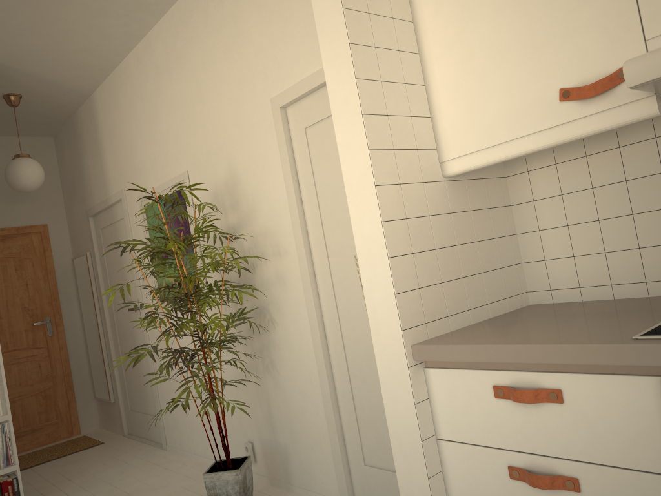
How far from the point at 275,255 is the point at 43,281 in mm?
3502

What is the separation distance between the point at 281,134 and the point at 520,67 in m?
1.52

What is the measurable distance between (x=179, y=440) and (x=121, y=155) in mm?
2176

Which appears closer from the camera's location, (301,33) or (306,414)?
(301,33)

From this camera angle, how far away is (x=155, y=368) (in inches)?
172

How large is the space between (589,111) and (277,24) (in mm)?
1797

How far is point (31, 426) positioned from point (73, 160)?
8.08 ft

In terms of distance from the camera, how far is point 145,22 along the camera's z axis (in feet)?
12.0

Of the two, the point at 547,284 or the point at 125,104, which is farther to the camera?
the point at 125,104

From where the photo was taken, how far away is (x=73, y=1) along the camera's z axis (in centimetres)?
325

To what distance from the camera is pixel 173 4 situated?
3488mm

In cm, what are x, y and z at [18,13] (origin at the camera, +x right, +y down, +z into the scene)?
(-179, -132, 328)

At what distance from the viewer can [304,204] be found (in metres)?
2.78

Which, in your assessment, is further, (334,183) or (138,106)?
(138,106)

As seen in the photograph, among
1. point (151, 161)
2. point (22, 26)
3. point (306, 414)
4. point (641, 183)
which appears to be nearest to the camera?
point (641, 183)

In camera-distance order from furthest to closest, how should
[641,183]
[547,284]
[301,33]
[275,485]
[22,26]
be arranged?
[22,26]
[275,485]
[301,33]
[547,284]
[641,183]

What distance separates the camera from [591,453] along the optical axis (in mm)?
1186

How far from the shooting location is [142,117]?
4.02 metres

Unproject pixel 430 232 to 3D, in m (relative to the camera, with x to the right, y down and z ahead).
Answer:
(0.28, -0.03, 1.61)

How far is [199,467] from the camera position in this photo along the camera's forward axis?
381 cm

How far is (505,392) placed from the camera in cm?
133

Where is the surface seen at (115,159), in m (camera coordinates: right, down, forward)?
(-1.69, -0.66, 4.50)

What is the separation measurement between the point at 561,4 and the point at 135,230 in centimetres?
365
